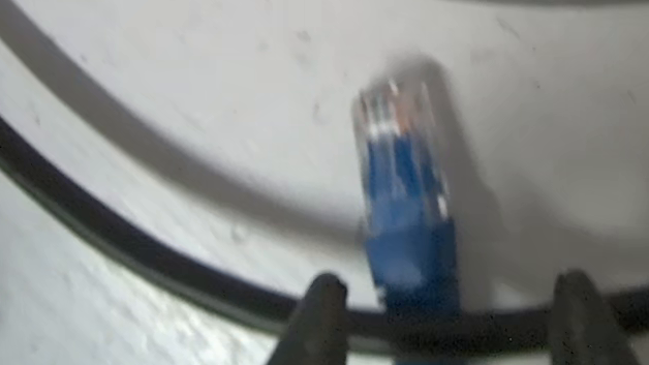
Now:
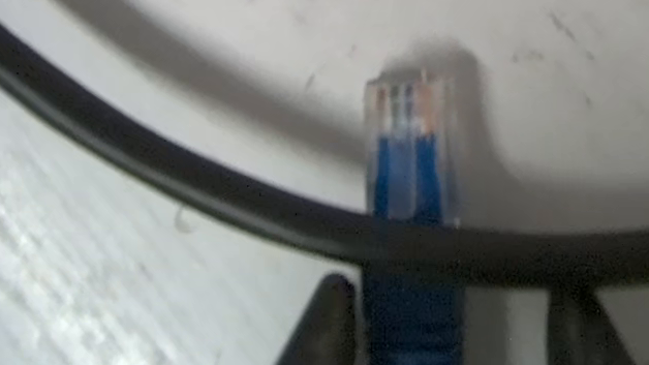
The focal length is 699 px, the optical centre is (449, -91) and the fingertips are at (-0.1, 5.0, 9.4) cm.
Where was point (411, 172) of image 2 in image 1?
[393, 168]
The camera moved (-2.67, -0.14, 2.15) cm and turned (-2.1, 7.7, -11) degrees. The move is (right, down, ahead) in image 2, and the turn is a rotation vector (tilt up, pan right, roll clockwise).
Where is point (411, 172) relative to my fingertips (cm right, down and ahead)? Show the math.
Match in image 1: (393, 168)
Lens distortion: small
Corrected for the turn = (393, 168) rotated by (2.1, -7.7, 11) degrees = (252, 121)
Shift in x = 252 - 411 = -159 px
Pixels from centre = 252 - 449 = -197 px
Depth = (focal length · move right - pixels from centre · move ahead) / shift = (699 · (-2.67) - (-197) · 2.15) / (-159) = (-1866.33 - (-423.55)) / (-159) = -1442.78 / (-159) = 9.1 cm
Right of the camera ≈ -0.5 cm
Down from the camera ≈ 3.2 cm
Offset = (right, down, depth) - fingertips = (-0.5, 3.2, 9.1) - (-0.1, 5.0, 9.4) = (-0.4, -1.8, -0.3) cm
Between the fingers? maybe
